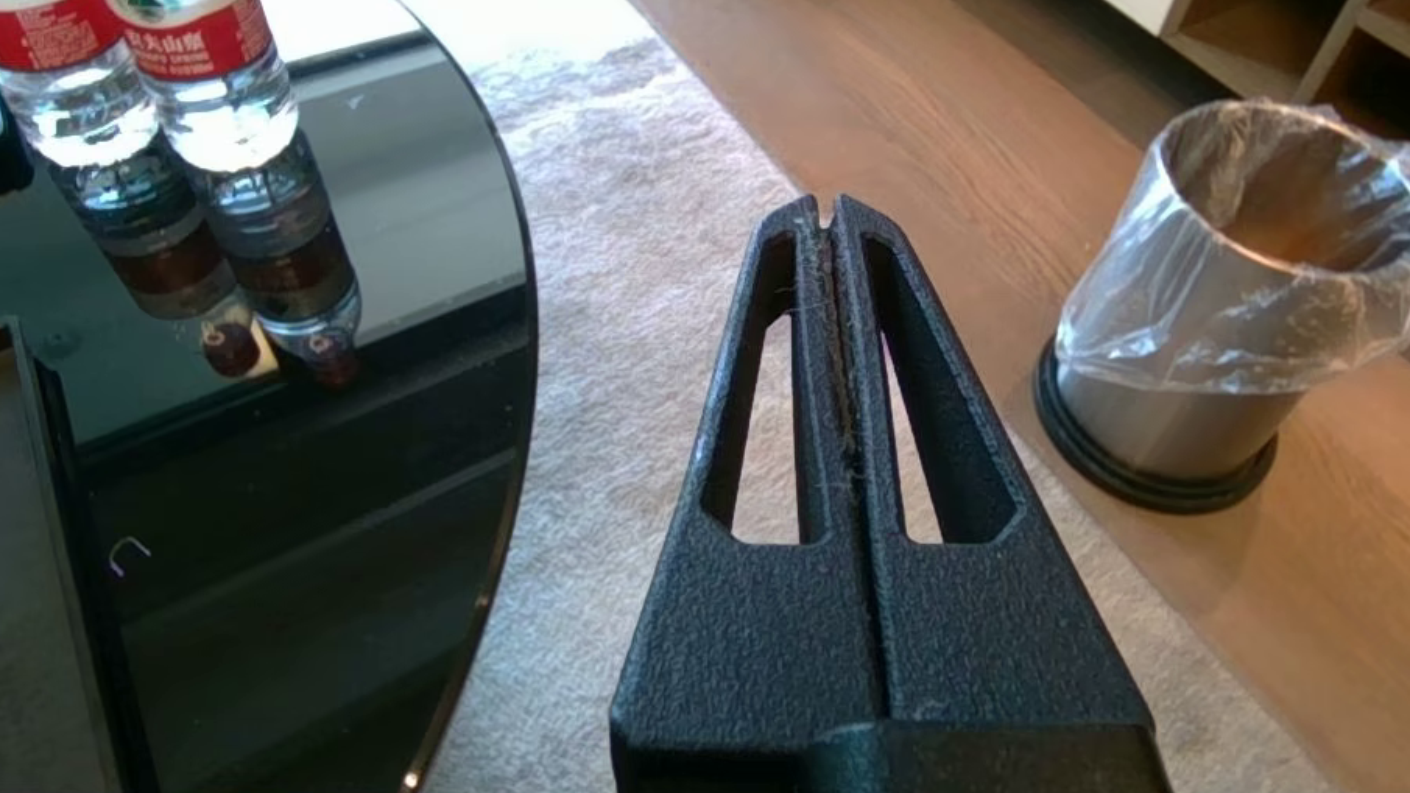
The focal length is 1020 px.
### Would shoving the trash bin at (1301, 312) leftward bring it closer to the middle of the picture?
Yes.

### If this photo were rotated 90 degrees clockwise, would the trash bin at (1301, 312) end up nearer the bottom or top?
Bottom.

